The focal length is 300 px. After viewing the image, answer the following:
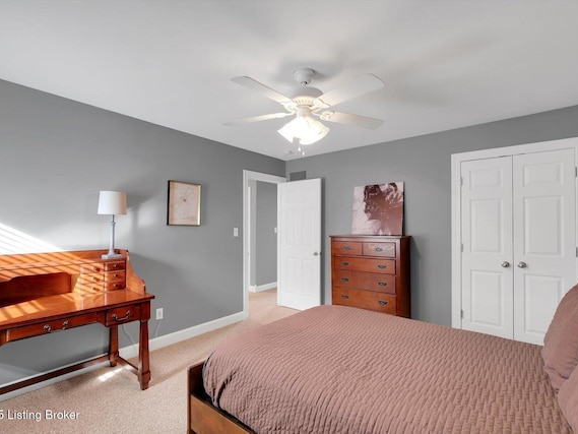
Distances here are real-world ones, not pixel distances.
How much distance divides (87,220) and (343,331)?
7.92 feet

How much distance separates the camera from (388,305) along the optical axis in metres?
3.35

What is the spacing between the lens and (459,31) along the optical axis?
1659 millimetres

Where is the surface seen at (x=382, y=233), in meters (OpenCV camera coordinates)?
(1.20, 0.21, 3.85)

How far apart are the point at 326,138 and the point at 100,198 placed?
252 cm

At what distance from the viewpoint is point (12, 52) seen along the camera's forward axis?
1914mm

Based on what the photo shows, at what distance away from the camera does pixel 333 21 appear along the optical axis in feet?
5.21

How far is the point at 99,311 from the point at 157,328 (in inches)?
45.0

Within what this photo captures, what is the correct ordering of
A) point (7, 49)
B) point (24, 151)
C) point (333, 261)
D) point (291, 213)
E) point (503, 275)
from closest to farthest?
point (7, 49) < point (24, 151) < point (503, 275) < point (333, 261) < point (291, 213)

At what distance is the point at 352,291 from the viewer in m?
3.63

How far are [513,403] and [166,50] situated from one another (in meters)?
2.51

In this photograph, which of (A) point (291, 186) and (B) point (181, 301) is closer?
(B) point (181, 301)

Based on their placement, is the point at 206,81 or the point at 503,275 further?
the point at 503,275

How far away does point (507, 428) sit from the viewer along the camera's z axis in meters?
1.03

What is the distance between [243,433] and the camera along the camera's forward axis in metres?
1.47

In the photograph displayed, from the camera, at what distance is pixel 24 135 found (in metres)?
2.41

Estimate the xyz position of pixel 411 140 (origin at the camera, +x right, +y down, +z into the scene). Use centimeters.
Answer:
(151, -93, 367)

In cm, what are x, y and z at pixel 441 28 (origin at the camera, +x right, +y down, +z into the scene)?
(84, -103, 164)

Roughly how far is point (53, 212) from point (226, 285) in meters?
2.05

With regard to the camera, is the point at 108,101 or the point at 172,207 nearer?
the point at 108,101

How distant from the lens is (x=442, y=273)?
135 inches

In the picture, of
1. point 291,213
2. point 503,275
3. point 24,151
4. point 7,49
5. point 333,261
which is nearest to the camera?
point 7,49

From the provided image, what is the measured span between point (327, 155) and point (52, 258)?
11.3 ft
